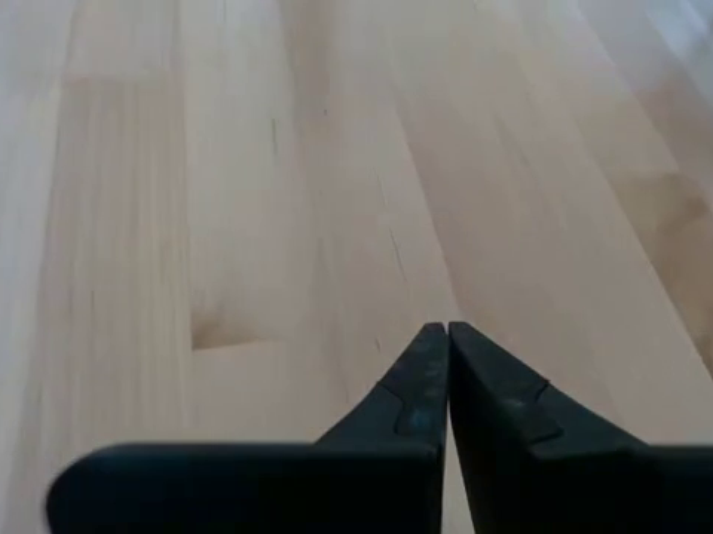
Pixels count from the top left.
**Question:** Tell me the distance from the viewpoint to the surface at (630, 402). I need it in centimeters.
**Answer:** 16.8 cm.

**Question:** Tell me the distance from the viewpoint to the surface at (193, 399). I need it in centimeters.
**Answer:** 15.6 cm.

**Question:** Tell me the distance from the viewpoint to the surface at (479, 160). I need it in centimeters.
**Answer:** 21.9 cm.

